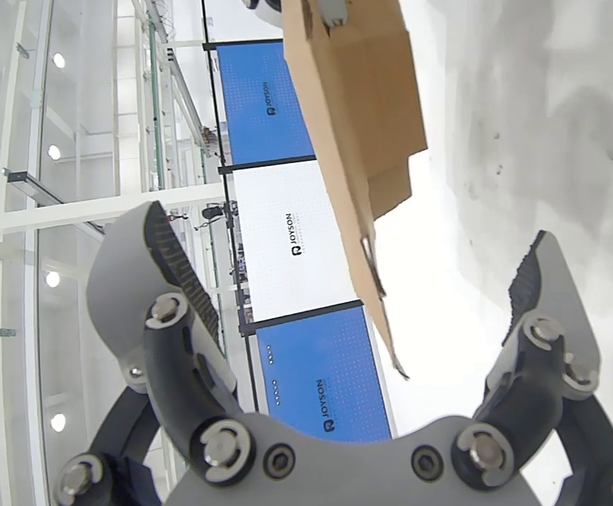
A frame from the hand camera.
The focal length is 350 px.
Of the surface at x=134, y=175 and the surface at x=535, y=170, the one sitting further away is the surface at x=134, y=175.
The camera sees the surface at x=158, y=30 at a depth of 6.328 meters.
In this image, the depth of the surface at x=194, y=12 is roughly 6.066 meters.
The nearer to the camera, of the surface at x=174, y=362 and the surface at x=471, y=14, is the surface at x=174, y=362.
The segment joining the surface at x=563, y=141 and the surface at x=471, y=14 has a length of 0.109 meters.
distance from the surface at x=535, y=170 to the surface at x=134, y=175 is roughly 6.400 meters
